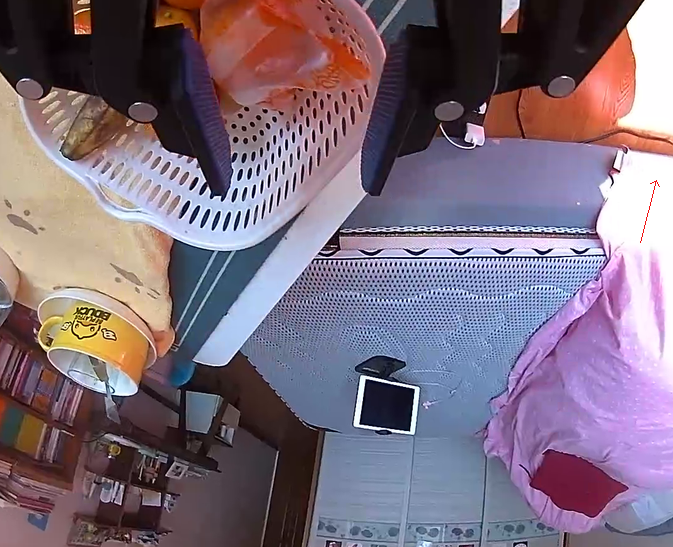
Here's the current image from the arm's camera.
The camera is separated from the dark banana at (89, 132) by 172 millimeters.
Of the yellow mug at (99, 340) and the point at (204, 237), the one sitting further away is the yellow mug at (99, 340).
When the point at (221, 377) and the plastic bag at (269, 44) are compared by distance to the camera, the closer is the plastic bag at (269, 44).
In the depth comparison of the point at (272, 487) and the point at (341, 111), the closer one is the point at (341, 111).
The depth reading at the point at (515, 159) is 918 millimeters.
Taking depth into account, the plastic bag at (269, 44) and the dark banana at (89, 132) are 116 millimeters apart.
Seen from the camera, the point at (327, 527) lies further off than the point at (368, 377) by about 1682 millimeters.
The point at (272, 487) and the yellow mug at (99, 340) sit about 5309 millimeters from each other.
